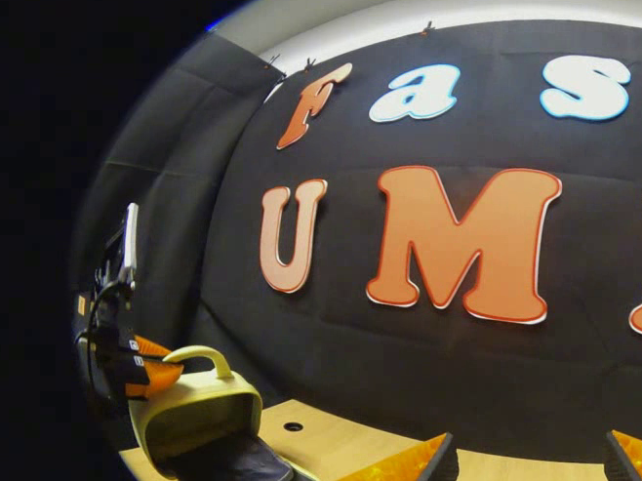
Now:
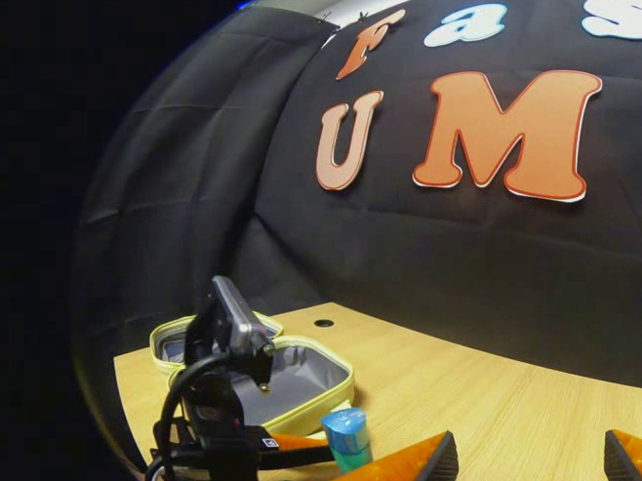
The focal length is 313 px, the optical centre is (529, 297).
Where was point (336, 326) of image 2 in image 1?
[305, 430]
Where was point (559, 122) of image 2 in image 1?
[517, 236]
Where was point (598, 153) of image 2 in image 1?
[557, 268]
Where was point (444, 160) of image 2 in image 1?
[398, 276]
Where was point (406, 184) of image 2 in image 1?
[360, 297]
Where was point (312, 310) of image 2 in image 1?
[278, 410]
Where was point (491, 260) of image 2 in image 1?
[456, 374]
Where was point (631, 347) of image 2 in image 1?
[597, 438]
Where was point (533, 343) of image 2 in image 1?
[505, 443]
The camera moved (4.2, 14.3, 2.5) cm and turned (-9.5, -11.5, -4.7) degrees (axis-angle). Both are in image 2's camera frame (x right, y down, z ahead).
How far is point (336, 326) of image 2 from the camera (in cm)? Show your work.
In image 1: (305, 430)
Lens distortion: too large to triangulate
Depth ~ 64.8 cm
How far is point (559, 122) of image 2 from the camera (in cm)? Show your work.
In image 1: (517, 236)
Lens distortion: too large to triangulate
Depth ~ 46.1 cm
